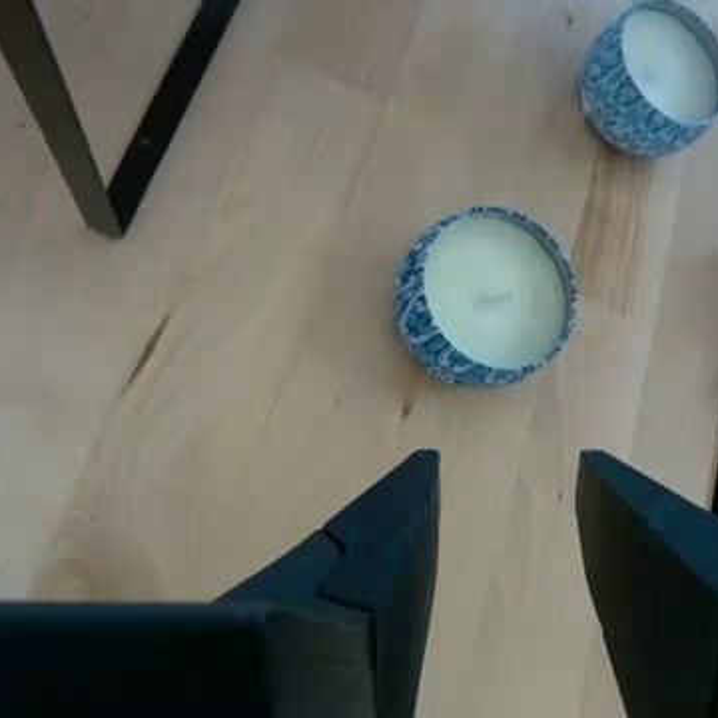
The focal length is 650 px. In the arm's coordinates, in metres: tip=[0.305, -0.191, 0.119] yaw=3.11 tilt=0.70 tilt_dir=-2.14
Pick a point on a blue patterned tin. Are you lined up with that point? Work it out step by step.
Blue patterned tin: at (487, 296)
Spot straight below the gripper: (333, 501)
Gap right in the image ~ 0.043 m
Gap up in the image ~ 0.069 m
Image right, in the arm's axes = (cos(yaw), sin(yaw)) = (cos(3.11), sin(3.11)) = (-1.000, 0.032)
Image up, in the arm's axes = (-sin(yaw), cos(yaw)) = (-0.032, -1.000)
Move = gap right * image right + gap up * image up = 0.043 * (-1.000, 0.032) + 0.069 * (-0.032, -1.000) = (-0.045, -0.068) m
Target = tip + move = (0.305, -0.191) + (-0.045, -0.068) = (0.260, -0.259) m
Length of the move = sqrt((-0.045)**2 + (-0.068)**2) = 0.082 m
Lined up (within 0.02 m)? 0.082 >= 0.02, so no
